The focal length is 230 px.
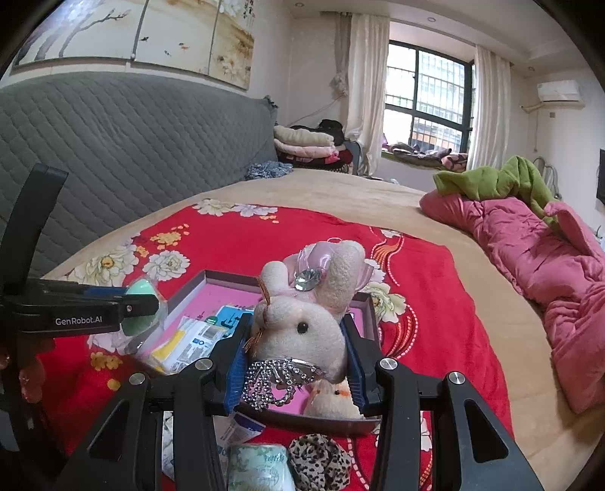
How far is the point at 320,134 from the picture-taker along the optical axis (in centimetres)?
173.8

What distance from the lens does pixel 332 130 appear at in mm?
2310

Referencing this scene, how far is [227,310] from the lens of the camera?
0.35 meters

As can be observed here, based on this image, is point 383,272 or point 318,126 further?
point 318,126

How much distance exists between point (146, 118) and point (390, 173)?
2622 mm

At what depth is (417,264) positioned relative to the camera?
0.51 m

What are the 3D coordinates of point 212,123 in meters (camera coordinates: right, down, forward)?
(-0.432, -0.683, 0.975)

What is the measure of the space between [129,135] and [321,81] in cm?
252.9

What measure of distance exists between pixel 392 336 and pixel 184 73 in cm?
149.6

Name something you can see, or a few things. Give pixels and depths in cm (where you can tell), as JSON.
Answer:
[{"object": "pale green packet", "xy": [261, 468]}, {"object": "leopard hair tie", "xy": [320, 459]}, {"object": "pale plush rabbit", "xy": [303, 321], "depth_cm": 9.6}]

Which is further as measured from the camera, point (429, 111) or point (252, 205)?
point (429, 111)

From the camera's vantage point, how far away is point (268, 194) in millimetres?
973

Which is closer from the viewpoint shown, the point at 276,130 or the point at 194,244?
the point at 194,244

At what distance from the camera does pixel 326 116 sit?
2405 millimetres

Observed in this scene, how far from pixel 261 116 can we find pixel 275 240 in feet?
4.52

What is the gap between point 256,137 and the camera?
1.45 metres

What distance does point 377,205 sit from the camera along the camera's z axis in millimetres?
984

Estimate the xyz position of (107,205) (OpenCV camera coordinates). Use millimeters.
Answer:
(-588, -164, 524)
